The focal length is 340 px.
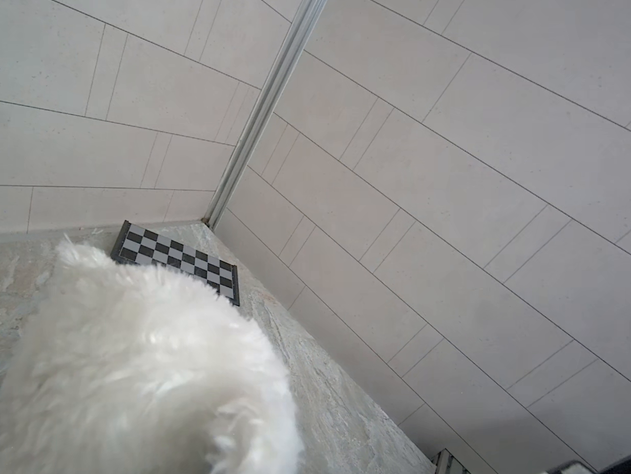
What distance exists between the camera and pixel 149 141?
24.65 inches

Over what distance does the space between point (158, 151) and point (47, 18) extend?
283 millimetres

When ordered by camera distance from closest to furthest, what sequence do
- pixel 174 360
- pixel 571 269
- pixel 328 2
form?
pixel 174 360 → pixel 571 269 → pixel 328 2

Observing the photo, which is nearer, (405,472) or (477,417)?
(405,472)

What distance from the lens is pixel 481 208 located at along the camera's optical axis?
693mm

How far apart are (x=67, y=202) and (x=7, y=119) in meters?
0.170

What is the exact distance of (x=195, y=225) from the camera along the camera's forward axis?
82.6cm

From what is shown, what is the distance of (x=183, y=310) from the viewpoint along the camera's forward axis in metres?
0.109

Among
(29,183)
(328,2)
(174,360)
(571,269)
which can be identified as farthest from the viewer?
(328,2)

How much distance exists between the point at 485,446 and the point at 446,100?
1.981 ft

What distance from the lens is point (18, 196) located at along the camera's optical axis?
47.0 centimetres

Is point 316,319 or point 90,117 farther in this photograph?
point 316,319

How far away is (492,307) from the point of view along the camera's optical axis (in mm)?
696

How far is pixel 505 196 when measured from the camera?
68.0 centimetres

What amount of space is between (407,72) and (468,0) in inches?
4.75

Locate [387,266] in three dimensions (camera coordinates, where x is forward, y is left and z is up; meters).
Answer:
(0.760, -0.137, -0.062)

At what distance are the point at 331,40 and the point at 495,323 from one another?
23.79 inches

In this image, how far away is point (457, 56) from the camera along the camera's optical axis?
2.275 ft

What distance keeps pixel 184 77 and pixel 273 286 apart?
486 mm

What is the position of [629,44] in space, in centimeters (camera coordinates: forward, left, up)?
(61.6, -41.4, 24.2)

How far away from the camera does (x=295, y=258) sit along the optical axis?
840 millimetres

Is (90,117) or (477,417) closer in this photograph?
(90,117)

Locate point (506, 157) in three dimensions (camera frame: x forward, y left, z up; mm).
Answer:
(676, -303, 118)
